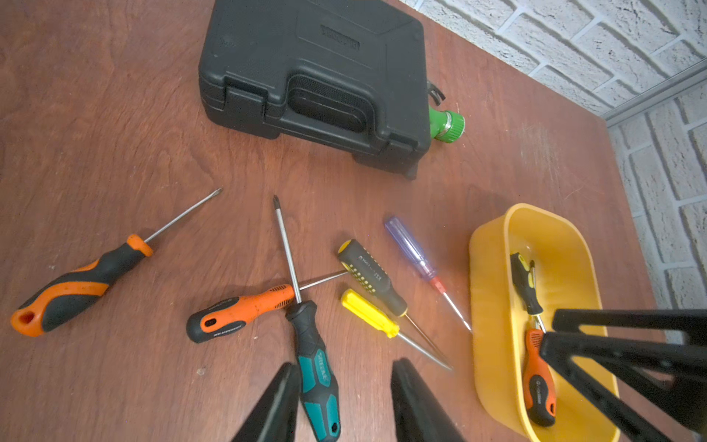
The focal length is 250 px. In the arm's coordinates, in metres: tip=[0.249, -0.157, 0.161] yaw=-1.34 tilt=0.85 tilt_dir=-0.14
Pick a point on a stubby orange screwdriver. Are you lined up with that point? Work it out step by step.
Stubby orange screwdriver: pixel (76, 286)
Spot straight below the gripper: (285, 336)
Gap right in the image ~ -0.146 m
Gap up in the image ~ 0.036 m
Image right, in the arm's axes = (cos(yaw), sin(yaw)) = (cos(-1.34), sin(-1.34)) = (0.229, -0.973)
Image up, in the arm's axes = (-sin(yaw), cos(yaw)) = (0.973, 0.229)
Move = gap right * image right + gap up * image up = -0.146 * (0.229, -0.973) + 0.036 * (0.973, 0.229) = (0.002, 0.150) m
Goal = tip + move = (0.249, -0.157) + (0.002, 0.150) = (0.251, -0.007) m
Length of the move = sqrt(0.002**2 + 0.150**2) = 0.150 m
Lined up (within 0.02 m)? 0.150 >= 0.02, so no
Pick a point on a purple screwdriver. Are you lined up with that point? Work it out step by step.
Purple screwdriver: pixel (411, 249)
Spot straight below the gripper: (285, 336)
Gap right in the image ~ 0.138 m
Gap up in the image ~ 0.084 m
Image right, in the arm's axes = (cos(yaw), sin(yaw)) = (cos(-1.34), sin(-1.34)) = (0.229, -0.973)
Image up, in the arm's axes = (-sin(yaw), cos(yaw)) = (0.973, 0.229)
Move = gap right * image right + gap up * image up = 0.138 * (0.229, -0.973) + 0.084 * (0.973, 0.229) = (0.113, -0.115) m
Goal = tip + move = (0.249, -0.157) + (0.113, -0.115) = (0.362, -0.272) m
Length of the move = sqrt(0.113**2 + (-0.115)**2) = 0.161 m
Lined up (within 0.02 m)? 0.161 >= 0.02, so no
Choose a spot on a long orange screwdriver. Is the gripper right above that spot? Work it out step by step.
Long orange screwdriver: pixel (237, 314)
Spot straight below the gripper: (285, 336)
Gap right in the image ~ -0.042 m
Gap up in the image ~ 0.018 m
Image right, in the arm's axes = (cos(yaw), sin(yaw)) = (cos(-1.34), sin(-1.34)) = (0.229, -0.973)
Image up, in the arm's axes = (-sin(yaw), cos(yaw)) = (0.973, 0.229)
Move = gap right * image right + gap up * image up = -0.042 * (0.229, -0.973) + 0.018 * (0.973, 0.229) = (0.008, 0.045) m
Goal = tip + move = (0.249, -0.157) + (0.008, 0.045) = (0.257, -0.112) m
Length of the move = sqrt(0.008**2 + 0.045**2) = 0.046 m
Lined up (within 0.02 m)? 0.046 >= 0.02, so no
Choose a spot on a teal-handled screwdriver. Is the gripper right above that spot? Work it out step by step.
Teal-handled screwdriver: pixel (317, 382)
Spot straight below the gripper: (285, 336)
Gap right in the image ~ 0.024 m
Gap up in the image ~ -0.032 m
Image right, in the arm's axes = (cos(yaw), sin(yaw)) = (cos(-1.34), sin(-1.34)) = (0.229, -0.973)
Image up, in the arm's axes = (-sin(yaw), cos(yaw)) = (0.973, 0.229)
Move = gap right * image right + gap up * image up = 0.024 * (0.229, -0.973) + (-0.032) * (0.973, 0.229) = (-0.026, -0.031) m
Goal = tip + move = (0.249, -0.157) + (-0.026, -0.031) = (0.223, -0.188) m
Length of the move = sqrt((-0.026)**2 + (-0.031)**2) = 0.040 m
Lined up (within 0.02 m)? 0.040 >= 0.02, so no
